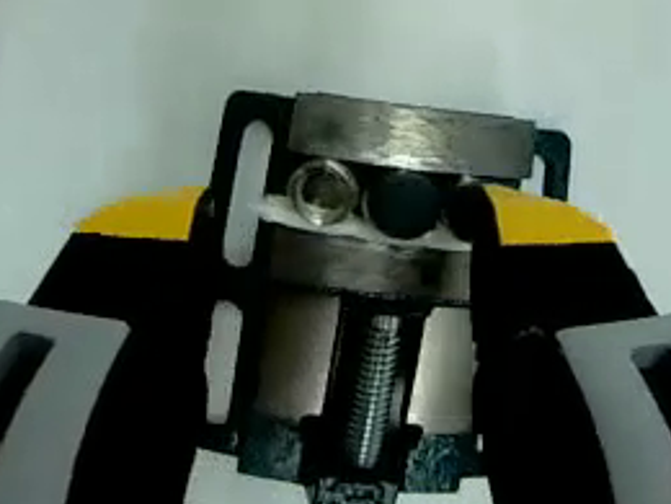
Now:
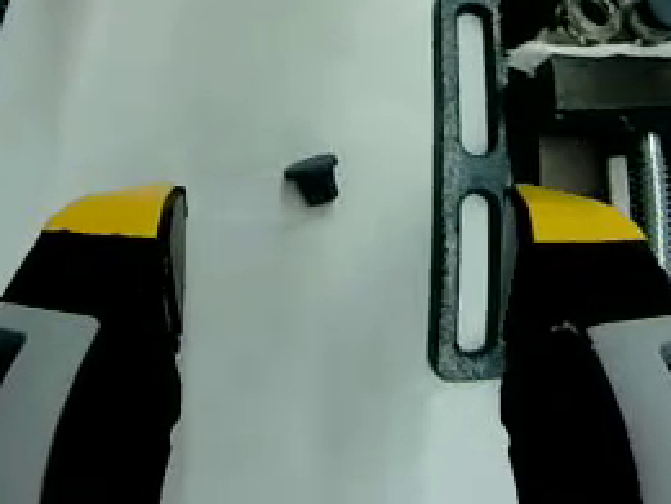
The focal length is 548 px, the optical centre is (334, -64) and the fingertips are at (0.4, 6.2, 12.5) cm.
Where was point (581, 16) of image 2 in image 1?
[312, 194]
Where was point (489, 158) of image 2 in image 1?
[246, 273]
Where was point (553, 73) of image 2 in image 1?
[272, 242]
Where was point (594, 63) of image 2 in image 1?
[318, 239]
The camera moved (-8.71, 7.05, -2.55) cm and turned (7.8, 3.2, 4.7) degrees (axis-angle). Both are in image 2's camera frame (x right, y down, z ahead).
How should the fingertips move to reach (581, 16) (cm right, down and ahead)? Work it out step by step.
Match in image 1: (312, 194)
Lens distortion: large, but it has little effect on this depth
With the camera's turn undone = (312, 194) rotated by (-7.8, -3.2, -4.7) degrees = (305, 295)
Parallax in y = 295 − 16 = 279 px
Pixels from centre = 295 − (-64) = 359 px
Depth = (focal length × move down − pixels from centre × move ahead) ÷ parallax = (548 × 7.05 − 359 × (-2.55)) ÷ 279 = (3863.4 − (-915.45)) ÷ 279 = 4778.85 ÷ 279 = 17.1 cm
Right of the camera ≈ 8.4 cm
Down from the camera ≈ 2.7 cm
From the fingertips = (right, down, depth) − fingertips = (8.4, 2.7, 17.1) − (0.4, 6.2, 12.5) = (8.0, -3.5, 4.6) cm
Would the fingertips close on that exact spot? no
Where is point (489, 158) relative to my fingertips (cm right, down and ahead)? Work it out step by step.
Match in image 1: (246, 273)
Lens distortion: too large to triangulate
Depth by eye ≈ 17.9 cm
Right of the camera ≈ 5.5 cm
Down from the camera ≈ 7.9 cm
From the fingertips = (right, down, depth) − fingertips = (5.5, 7.9, 17.9) − (0.4, 6.2, 12.5) = (5.1, 1.7, 5.4) cm
Would the fingertips close on that exact spot? no
